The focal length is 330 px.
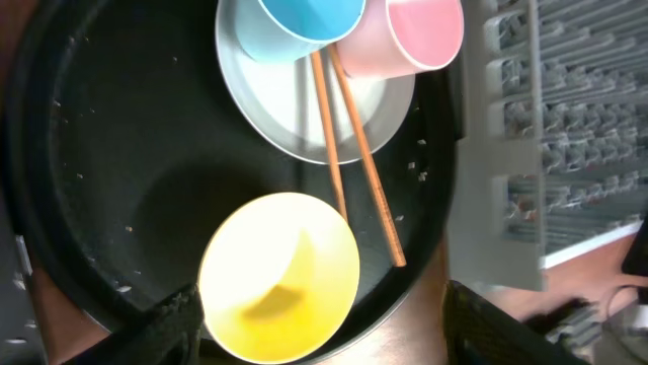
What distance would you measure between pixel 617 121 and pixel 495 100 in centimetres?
37.5

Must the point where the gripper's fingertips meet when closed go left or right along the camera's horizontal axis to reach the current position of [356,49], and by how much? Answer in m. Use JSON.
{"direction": "right", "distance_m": 0.027}

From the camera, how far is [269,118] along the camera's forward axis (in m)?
0.27

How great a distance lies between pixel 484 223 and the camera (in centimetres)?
33.5

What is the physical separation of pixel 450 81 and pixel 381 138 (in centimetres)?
11.6

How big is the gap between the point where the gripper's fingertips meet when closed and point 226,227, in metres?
0.13

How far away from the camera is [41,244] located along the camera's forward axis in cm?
19.1

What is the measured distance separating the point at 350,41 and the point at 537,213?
8.84 inches

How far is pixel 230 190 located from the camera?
0.26 m

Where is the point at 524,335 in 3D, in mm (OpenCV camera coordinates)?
(39, 29, 63)

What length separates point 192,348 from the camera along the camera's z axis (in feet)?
0.29

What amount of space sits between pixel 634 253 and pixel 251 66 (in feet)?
1.15

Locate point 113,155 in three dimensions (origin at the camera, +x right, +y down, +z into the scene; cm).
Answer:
(-14.3, -1.9, 22.2)

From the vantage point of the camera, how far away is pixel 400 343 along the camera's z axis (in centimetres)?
34.9

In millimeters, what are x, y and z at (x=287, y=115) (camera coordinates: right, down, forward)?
(-32, -58, 278)

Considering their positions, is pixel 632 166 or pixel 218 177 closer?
pixel 218 177

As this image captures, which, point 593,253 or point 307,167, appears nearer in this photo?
point 307,167

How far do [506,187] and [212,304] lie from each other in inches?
10.99

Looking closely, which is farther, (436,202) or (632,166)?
(632,166)

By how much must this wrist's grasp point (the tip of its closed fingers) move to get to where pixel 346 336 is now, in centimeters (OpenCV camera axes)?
(2.1, 10.5, 20.2)

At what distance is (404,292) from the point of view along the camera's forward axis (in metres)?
0.32

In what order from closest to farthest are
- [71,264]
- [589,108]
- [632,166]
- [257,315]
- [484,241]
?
[71,264], [257,315], [484,241], [589,108], [632,166]

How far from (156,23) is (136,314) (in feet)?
0.68

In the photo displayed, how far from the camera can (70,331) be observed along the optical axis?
0.21 meters

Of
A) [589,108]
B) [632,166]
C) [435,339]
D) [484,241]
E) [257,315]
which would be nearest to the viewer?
[257,315]

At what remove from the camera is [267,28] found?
0.643 ft

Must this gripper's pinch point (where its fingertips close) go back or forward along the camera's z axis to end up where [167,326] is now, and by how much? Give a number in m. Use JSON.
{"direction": "back", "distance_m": 0.020}
